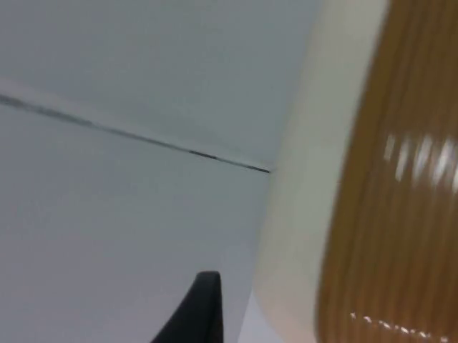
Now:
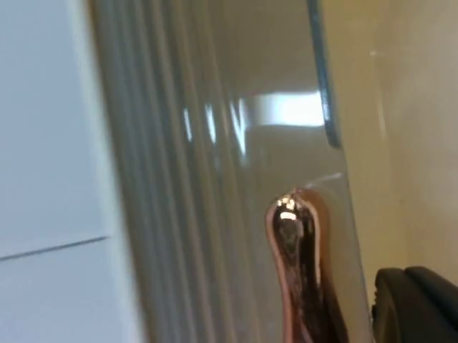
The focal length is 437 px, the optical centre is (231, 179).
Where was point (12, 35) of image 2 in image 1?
out of view
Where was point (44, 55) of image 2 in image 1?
out of view
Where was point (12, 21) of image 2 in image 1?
out of view
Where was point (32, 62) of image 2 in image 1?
out of view
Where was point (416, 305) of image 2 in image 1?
on the gripper
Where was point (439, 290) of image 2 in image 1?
on the gripper
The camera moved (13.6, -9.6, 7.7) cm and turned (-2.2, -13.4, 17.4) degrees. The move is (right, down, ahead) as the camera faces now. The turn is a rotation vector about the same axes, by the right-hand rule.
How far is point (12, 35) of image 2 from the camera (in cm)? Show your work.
Match in image 1: out of view, so can't triangulate
Estimated depth ≈ 38.3 cm
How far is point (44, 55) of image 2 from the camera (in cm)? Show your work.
Match in image 1: out of view, so can't triangulate
Estimated depth ≈ 39.7 cm
